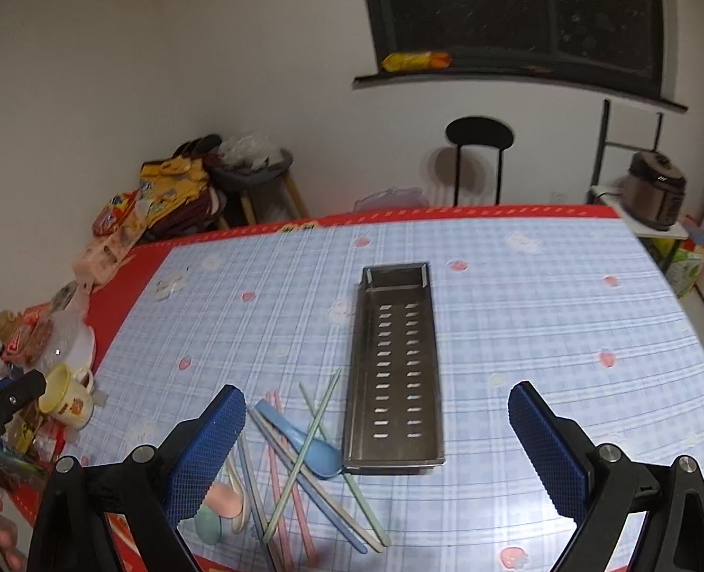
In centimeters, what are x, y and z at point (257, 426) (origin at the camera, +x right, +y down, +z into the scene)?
(-11.9, 17.3, 36.6)

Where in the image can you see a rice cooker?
(657, 195)

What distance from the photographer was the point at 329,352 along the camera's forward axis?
43.0 centimetres

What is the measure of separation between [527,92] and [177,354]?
139.4 cm

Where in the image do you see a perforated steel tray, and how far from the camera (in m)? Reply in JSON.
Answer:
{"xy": [395, 369], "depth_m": 0.390}

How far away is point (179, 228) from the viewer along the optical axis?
89.0 cm

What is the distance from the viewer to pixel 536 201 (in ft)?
4.28

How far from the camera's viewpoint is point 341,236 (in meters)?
0.62

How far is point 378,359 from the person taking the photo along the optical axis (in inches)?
15.95

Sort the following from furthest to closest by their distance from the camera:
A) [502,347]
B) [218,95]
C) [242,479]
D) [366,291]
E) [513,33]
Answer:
1. [218,95]
2. [513,33]
3. [366,291]
4. [502,347]
5. [242,479]

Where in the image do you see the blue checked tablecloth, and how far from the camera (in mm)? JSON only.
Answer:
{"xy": [536, 322], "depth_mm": 391}

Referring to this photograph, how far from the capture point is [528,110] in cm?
102.3

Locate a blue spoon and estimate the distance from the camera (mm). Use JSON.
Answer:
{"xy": [325, 461], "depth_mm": 305}

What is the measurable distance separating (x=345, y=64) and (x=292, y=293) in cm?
99.2

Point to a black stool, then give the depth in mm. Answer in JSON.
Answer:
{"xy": [480, 132], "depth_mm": 975}

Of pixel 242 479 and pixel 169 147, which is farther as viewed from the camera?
pixel 169 147

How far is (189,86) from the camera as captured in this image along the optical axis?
110.0 centimetres

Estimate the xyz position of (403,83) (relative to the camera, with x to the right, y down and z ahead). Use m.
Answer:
(0.181, -0.768, 1.052)

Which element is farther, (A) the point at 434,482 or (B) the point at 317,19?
(B) the point at 317,19

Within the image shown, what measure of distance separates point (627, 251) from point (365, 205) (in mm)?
1056

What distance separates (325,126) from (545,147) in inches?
36.69

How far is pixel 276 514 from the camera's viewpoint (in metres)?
0.28
